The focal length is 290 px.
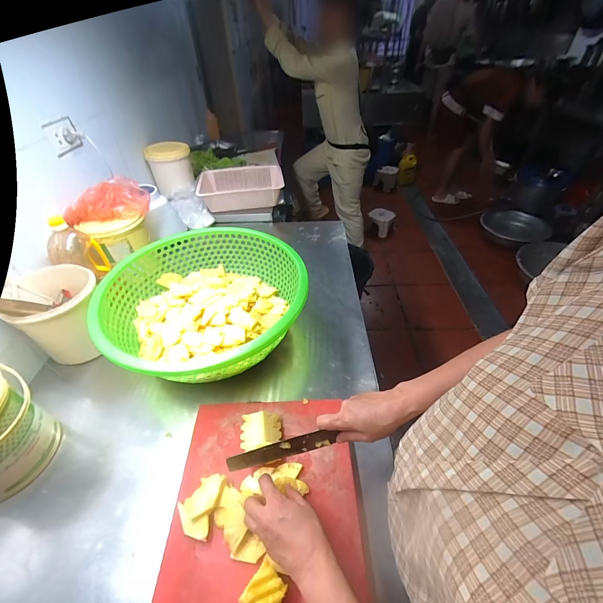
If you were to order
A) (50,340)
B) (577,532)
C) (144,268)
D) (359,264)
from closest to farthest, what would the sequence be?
1. (577,532)
2. (50,340)
3. (144,268)
4. (359,264)

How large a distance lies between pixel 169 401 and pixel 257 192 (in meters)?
0.78

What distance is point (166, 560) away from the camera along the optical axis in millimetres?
422

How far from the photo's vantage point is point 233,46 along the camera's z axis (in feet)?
7.09

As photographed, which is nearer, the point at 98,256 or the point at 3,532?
the point at 3,532

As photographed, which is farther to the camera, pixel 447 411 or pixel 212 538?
pixel 212 538

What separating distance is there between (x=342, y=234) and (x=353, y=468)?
0.76 metres

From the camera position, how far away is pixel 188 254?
0.81 m

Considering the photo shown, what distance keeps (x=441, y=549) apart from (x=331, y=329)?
550 millimetres

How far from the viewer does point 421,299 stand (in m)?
1.92

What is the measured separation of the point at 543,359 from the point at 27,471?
29.74 inches

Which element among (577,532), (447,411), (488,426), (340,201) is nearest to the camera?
(577,532)

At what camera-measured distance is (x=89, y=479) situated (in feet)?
1.68

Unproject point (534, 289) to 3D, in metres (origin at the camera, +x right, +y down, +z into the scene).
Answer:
(0.254, -0.013, 0.313)

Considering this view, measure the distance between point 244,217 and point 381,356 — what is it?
42.74 inches

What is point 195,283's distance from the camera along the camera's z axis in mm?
790

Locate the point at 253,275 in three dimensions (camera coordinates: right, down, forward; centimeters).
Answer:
(-14.7, -8.0, 87.2)

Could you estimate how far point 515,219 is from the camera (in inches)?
88.34

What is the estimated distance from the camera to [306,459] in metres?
0.52

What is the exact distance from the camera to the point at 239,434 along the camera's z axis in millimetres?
548

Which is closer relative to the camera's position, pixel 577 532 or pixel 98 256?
pixel 577 532

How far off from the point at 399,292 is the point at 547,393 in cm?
182.0

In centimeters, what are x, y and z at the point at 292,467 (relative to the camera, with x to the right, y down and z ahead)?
(-1.6, 29.0, 50.2)
